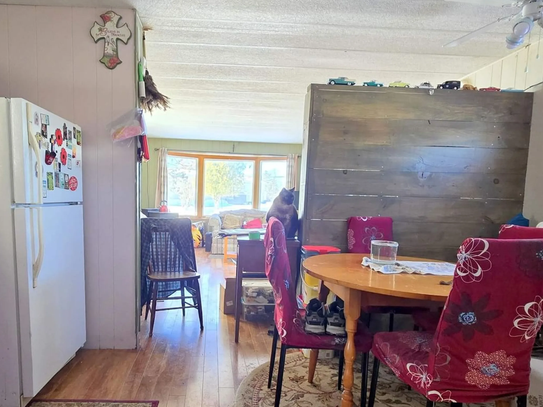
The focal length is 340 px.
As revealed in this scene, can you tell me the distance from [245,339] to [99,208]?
1.54m

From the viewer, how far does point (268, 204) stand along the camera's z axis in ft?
26.5

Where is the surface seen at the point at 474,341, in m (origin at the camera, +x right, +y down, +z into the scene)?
(0.69, 0.48, 1.22)

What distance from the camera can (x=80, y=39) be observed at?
2302 millimetres

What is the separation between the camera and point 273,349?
2.03m

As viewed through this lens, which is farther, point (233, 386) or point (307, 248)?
point (307, 248)

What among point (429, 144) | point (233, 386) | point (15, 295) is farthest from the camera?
point (429, 144)

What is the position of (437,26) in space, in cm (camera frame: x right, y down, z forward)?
(118, -128, 276)

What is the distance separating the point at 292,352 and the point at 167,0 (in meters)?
2.64

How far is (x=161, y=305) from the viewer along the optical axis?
11.3ft

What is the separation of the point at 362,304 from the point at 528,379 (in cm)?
61

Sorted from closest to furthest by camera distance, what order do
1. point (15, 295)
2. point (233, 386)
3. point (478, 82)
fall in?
point (15, 295) → point (233, 386) → point (478, 82)

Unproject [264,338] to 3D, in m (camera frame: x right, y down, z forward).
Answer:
(-0.08, 1.14, 2.76)

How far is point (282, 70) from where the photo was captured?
11.8ft

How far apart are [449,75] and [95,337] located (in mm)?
4168

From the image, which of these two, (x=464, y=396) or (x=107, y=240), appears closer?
(x=464, y=396)

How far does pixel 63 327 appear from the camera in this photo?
1883mm

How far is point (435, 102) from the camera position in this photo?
9.48 ft

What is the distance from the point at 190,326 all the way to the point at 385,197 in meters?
1.98

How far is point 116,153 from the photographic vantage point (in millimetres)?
2356

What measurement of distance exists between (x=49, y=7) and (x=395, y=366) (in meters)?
2.98

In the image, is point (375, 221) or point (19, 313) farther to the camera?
point (375, 221)

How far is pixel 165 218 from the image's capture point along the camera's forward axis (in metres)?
2.74
